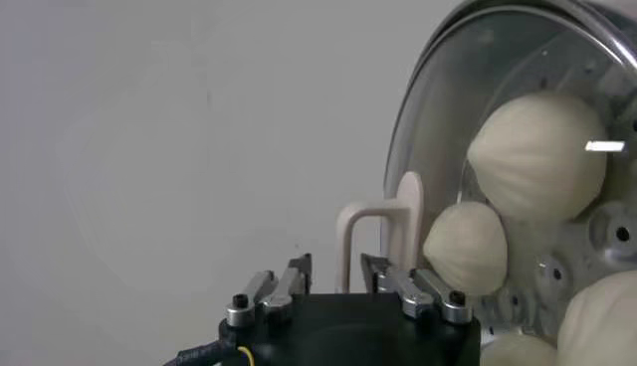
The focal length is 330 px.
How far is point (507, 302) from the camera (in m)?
0.250
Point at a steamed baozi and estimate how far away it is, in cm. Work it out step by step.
Pixel: (535, 168)
Endpoints: (536, 93), (536, 219)
Apparent size = 219 − 93 = 126 px
True size ≈ 7.0 cm
Distance from the camera = focal length × true size ÷ apparent size = 330 × 7.0 ÷ 126 = 18.3 cm
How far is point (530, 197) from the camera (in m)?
0.176
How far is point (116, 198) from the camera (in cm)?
51.0
